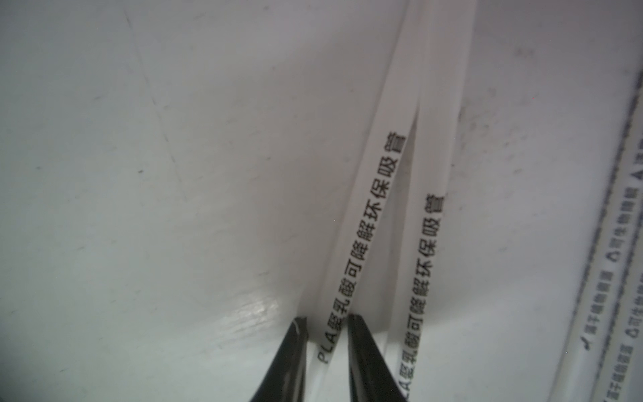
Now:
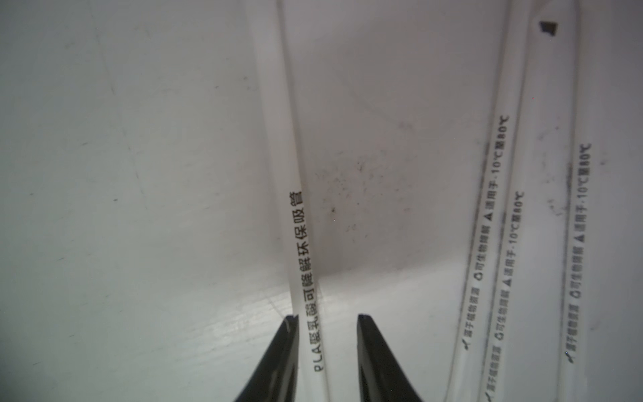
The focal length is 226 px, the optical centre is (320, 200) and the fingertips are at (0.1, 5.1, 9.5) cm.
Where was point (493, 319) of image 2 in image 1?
[623, 311]
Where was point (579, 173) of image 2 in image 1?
out of view
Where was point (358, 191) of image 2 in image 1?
[455, 148]
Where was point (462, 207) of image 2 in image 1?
[595, 165]
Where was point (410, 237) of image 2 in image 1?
[519, 207]
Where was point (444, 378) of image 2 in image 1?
[548, 382]
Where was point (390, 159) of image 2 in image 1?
[500, 102]
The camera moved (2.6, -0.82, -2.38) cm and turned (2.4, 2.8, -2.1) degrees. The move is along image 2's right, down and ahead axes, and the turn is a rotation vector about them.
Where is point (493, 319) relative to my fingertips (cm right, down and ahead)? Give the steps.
Match in image 1: (623, 311)
Lens distortion: small
Corrected for the turn = (623, 311) rotated by (-2.4, -2.8, 2.1) degrees = (596, 326)
Parallax in x = 596 - 493 = 103 px
Pixels from centre = 596 - 320 = 276 px
Depth = (focal length * move right - pixels from centre * move ahead) / parallax = (226 * 2.6 - 276 * (-2.38)) / 103 = (587.6 - (-656.88)) / 103 = 1244.48 / 103 = 12.1 cm
Right of the camera ~ 9.3 cm
Down from the camera ~ 5.9 cm
From the fingertips = (right, down, depth) - fingertips = (9.3, 5.9, 12.1) - (0.1, 5.1, 9.5) = (9.2, 0.8, 2.6) cm
Would closing now pinch that exact spot? no
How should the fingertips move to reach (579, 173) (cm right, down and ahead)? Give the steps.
Match in image 1: out of view, so can't triangulate
Estimated depth ~ 10.8 cm
Right of the camera = (x - centre x) * depth / focal length = (579 - 320) * 10.8 / 226 = 12.4 cm
Down from the camera = (y - centre y) * depth / focal length = (173 - 200) * 10.8 / 226 = -1.3 cm
From the fingertips = (right, down, depth) - fingertips = (12.4, -1.3, 10.8) - (0.1, 5.1, 9.5) = (12.3, -6.4, 1.3) cm
Would closing now pinch that exact spot? no
